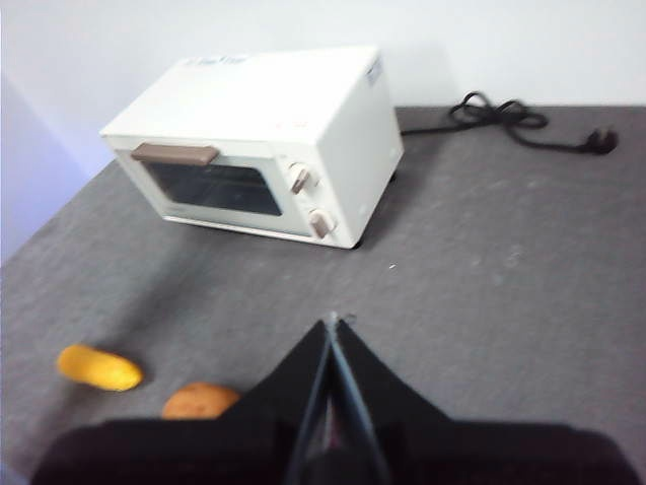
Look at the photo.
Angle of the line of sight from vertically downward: 46 deg
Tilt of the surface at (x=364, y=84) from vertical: 2 deg
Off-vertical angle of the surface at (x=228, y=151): 3 deg
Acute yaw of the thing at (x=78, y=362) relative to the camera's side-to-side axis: 23 deg
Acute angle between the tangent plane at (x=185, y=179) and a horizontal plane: 76 deg
